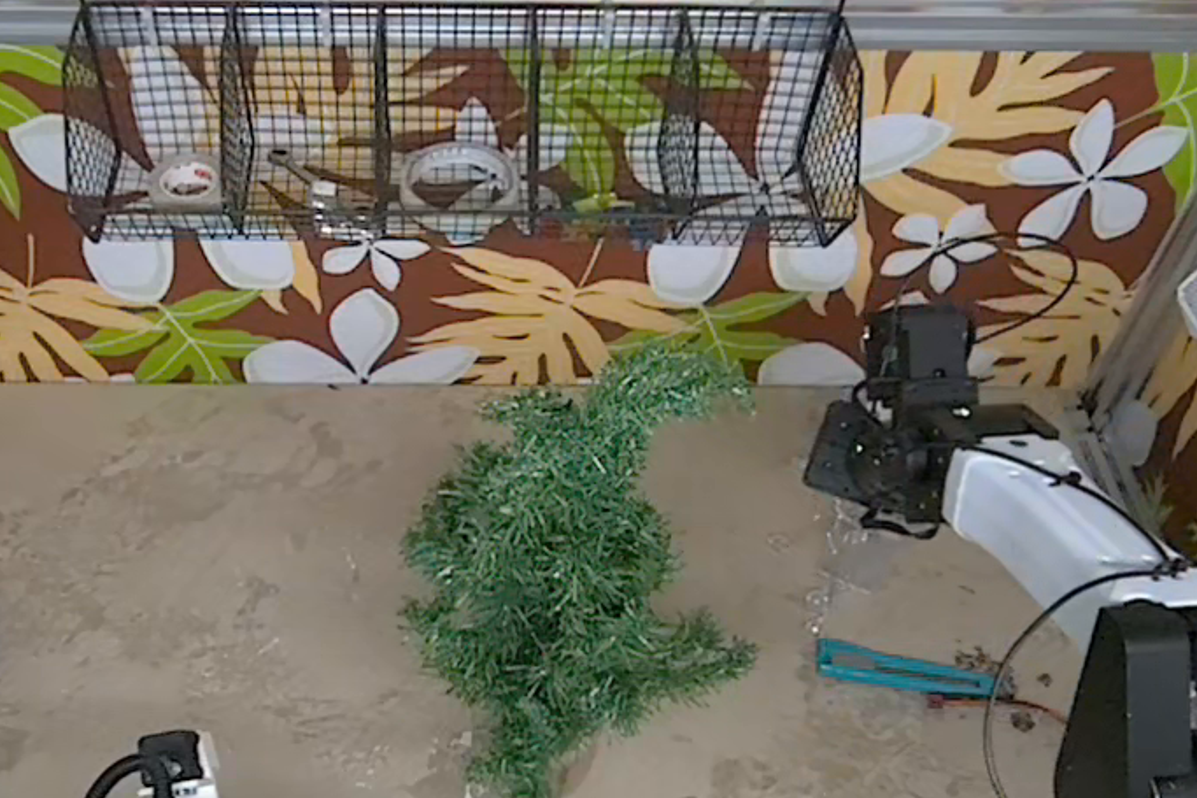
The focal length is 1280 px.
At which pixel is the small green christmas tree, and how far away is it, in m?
(545, 558), 0.701 m
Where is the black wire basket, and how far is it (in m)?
(240, 100), 0.984 m
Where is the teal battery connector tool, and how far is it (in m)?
(868, 670), 1.019 m
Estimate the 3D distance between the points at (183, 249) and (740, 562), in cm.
56.5
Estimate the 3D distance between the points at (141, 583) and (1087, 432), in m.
0.907
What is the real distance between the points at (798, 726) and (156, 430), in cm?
63.5
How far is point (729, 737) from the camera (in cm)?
100.0
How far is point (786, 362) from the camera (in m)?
1.245
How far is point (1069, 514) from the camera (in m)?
0.666
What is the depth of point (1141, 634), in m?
0.570
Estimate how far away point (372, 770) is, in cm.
98.5
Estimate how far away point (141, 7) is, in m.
0.932
